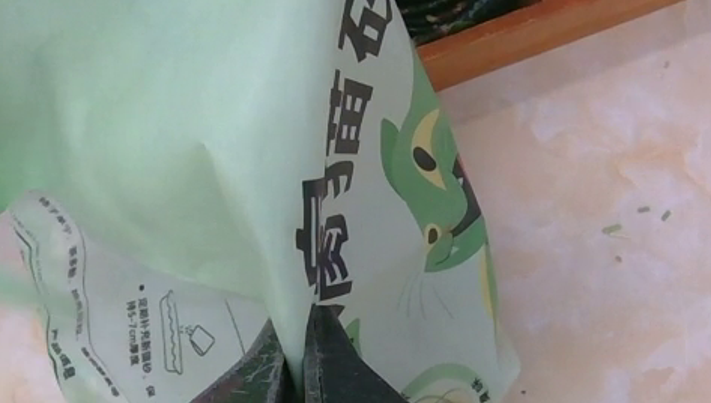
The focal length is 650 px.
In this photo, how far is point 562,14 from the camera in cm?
28.5

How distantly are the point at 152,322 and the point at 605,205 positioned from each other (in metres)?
0.219

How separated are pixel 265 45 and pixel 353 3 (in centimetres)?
2.4

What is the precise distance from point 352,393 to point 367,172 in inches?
2.53

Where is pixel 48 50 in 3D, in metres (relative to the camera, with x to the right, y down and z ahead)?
(-0.067, -0.033, 0.139)

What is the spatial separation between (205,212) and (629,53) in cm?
27.0

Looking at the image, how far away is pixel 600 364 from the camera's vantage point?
11.53 inches

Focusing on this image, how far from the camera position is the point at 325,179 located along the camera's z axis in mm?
126

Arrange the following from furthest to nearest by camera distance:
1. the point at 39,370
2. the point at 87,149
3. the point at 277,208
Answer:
1. the point at 39,370
2. the point at 87,149
3. the point at 277,208

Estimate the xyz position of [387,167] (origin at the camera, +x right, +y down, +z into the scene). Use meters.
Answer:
(0.007, -0.008, 0.155)

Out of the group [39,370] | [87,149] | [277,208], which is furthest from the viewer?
[39,370]

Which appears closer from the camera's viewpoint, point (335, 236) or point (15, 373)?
point (335, 236)

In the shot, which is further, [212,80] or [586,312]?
[586,312]

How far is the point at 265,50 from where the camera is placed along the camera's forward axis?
11.4 centimetres

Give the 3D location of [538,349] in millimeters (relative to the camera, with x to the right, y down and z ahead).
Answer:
(82, 67, 294)

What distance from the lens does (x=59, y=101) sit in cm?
13.8

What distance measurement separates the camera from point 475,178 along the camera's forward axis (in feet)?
1.026

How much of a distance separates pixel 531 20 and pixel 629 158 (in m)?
0.087

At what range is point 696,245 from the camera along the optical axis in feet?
1.000

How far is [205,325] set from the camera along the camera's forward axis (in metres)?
0.175

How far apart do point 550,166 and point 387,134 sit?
0.183m

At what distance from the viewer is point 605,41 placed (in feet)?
1.074
